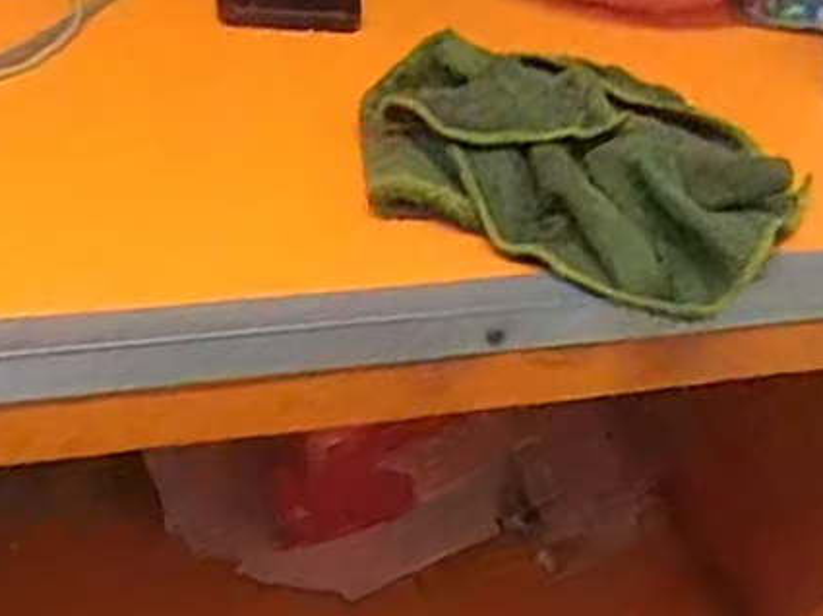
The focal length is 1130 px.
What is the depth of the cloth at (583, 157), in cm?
50.4
